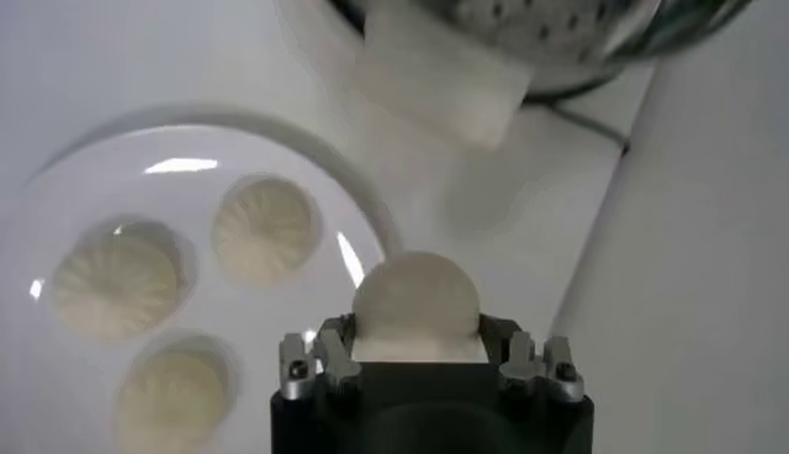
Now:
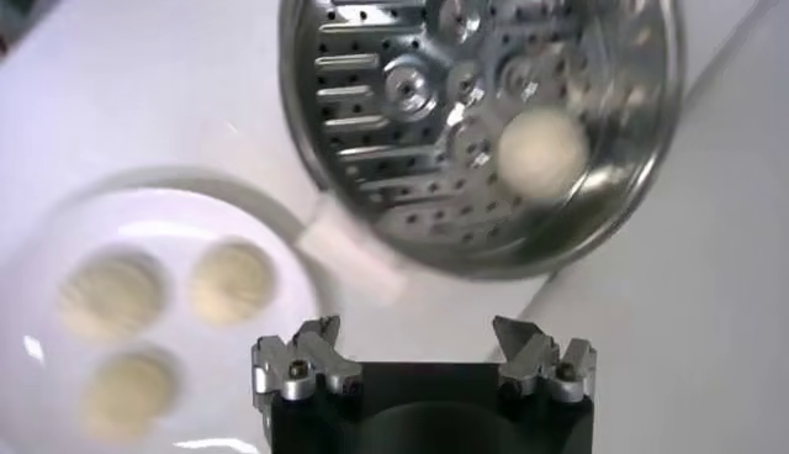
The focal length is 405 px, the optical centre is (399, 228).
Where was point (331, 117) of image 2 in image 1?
out of view
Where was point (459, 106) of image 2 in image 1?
out of view
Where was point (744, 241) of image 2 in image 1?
out of view
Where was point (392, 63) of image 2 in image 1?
out of view
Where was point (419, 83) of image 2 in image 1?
out of view
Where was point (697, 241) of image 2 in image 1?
[752, 117]
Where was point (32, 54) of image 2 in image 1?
out of view
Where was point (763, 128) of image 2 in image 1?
out of view
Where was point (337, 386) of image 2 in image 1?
on the gripper
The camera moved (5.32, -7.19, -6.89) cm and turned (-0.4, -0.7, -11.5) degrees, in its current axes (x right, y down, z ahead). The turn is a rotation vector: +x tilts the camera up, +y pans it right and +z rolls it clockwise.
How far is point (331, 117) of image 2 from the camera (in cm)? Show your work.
Same point in image 1: out of view, so can't triangulate
Depth ≈ 31.1 cm
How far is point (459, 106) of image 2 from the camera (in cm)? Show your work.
Same point in image 1: out of view, so can't triangulate
Depth ≈ 33.8 cm
